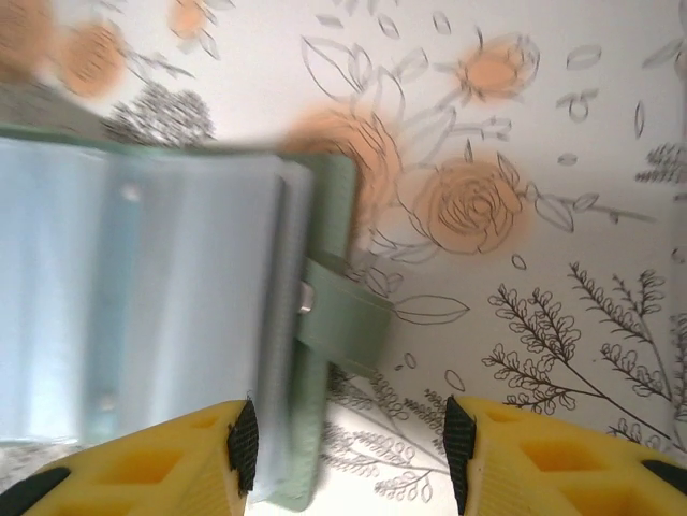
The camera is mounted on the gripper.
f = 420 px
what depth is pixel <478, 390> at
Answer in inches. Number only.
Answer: 4.5
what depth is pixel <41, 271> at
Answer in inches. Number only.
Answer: 5.3
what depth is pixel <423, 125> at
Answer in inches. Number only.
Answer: 4.8
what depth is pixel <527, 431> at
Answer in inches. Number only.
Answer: 2.8
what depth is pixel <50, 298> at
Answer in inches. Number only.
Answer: 5.3
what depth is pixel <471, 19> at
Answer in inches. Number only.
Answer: 4.7
